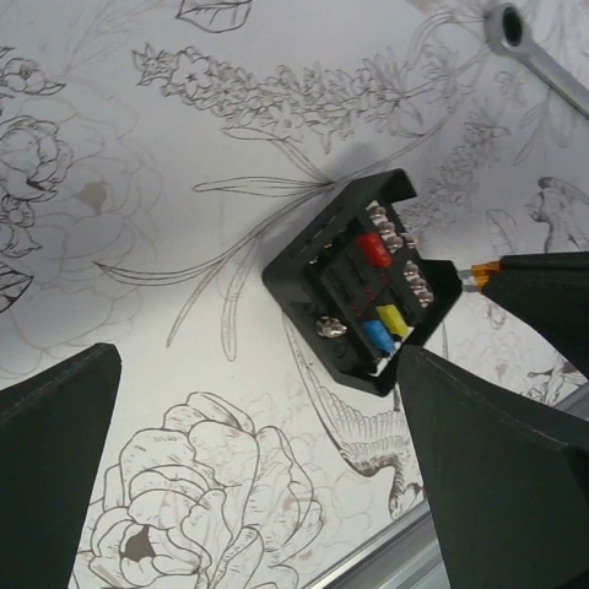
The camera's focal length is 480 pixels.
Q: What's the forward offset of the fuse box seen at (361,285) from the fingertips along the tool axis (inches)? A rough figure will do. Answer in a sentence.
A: Projected onto the approach axis, the distance from the fingertips to the fuse box seen at (361,285) comes to 3 in.
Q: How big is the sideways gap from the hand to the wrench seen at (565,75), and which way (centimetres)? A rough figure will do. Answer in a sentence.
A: The sideways correction needed to align the end effector with the wrench seen at (565,75) is 24 cm to the right.
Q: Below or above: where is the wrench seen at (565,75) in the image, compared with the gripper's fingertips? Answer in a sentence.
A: In the image, the wrench seen at (565,75) is above the gripper's fingertips.
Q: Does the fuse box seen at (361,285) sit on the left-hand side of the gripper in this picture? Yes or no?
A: no
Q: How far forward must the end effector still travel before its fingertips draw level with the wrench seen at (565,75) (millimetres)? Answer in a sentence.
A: Along where the gripper points, the separation between its tips and the wrench seen at (565,75) is 292 mm.
